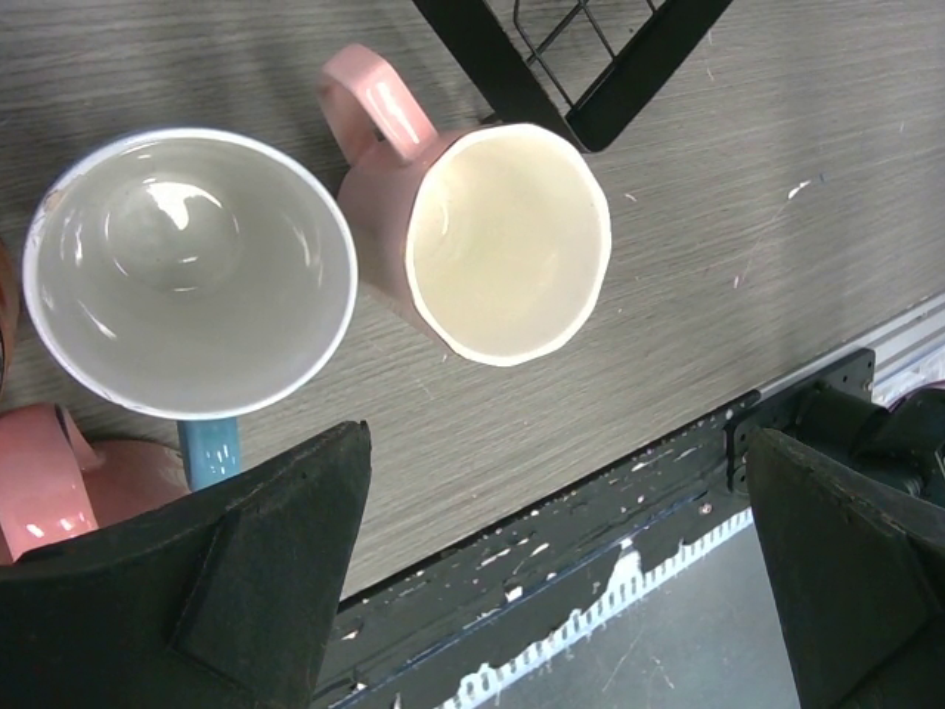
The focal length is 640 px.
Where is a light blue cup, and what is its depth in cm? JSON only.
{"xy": [191, 265], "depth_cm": 25.5}
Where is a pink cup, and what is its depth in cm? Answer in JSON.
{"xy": [473, 206], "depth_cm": 29.3}
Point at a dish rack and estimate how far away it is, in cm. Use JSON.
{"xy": [569, 77], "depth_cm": 32.1}
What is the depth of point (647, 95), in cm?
28.5
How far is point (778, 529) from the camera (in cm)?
12.4
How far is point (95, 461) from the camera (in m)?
0.230
